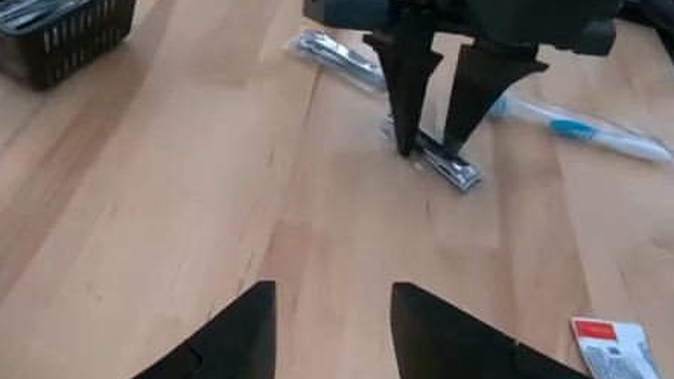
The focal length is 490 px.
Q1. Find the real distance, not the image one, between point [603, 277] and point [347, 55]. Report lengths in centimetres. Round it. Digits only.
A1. 23

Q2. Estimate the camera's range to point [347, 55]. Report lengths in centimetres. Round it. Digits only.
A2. 39

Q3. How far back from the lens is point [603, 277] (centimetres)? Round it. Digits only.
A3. 31

